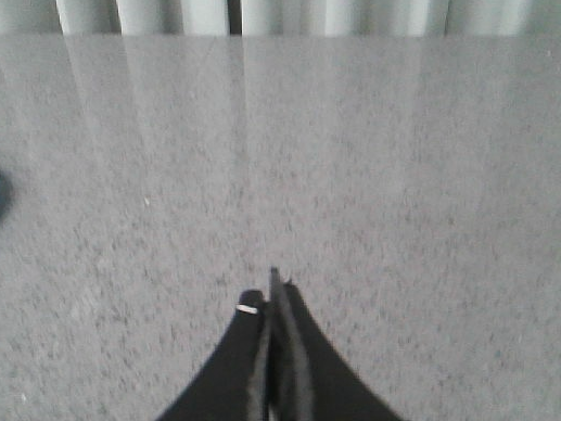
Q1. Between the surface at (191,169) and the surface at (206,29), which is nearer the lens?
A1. surface at (191,169)

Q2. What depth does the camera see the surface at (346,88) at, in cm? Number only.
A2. 57.1

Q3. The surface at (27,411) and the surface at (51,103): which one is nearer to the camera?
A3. surface at (27,411)

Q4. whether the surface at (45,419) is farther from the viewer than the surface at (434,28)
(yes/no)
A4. No

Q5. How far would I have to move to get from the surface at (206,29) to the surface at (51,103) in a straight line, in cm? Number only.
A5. 27.1

